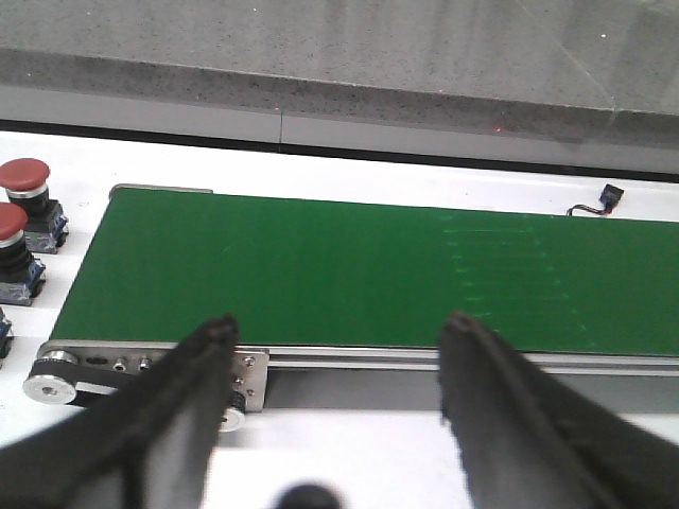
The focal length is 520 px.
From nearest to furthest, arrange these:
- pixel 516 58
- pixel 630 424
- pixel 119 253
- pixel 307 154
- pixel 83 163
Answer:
pixel 630 424 < pixel 119 253 < pixel 83 163 < pixel 307 154 < pixel 516 58

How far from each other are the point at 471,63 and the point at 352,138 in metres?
0.18

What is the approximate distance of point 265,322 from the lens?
0.33 m

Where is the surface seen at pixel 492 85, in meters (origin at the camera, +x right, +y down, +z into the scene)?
(0.174, -0.166, 0.596)

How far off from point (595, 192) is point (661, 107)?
118 millimetres

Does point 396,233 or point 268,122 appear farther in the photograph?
point 268,122

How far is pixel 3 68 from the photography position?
525mm

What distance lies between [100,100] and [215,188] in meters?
0.16

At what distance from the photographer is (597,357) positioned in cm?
35.1

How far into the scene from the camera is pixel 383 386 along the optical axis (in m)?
0.39

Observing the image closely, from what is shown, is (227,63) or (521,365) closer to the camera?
(521,365)

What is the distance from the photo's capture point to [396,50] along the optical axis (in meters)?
0.64

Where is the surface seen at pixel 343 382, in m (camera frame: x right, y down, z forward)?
(0.002, 0.113, 0.390)

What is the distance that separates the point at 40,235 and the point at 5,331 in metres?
0.10

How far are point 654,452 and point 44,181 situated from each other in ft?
1.45

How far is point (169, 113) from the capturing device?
22.77 inches

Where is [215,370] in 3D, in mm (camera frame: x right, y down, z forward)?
(-24, 26, 99)

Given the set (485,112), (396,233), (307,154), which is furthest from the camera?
(307,154)

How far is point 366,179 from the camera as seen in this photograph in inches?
23.23

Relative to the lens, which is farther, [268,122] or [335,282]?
[268,122]

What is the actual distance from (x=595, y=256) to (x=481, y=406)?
37.7 centimetres

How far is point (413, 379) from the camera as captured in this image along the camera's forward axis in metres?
0.40

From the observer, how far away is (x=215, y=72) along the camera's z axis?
53.7 centimetres
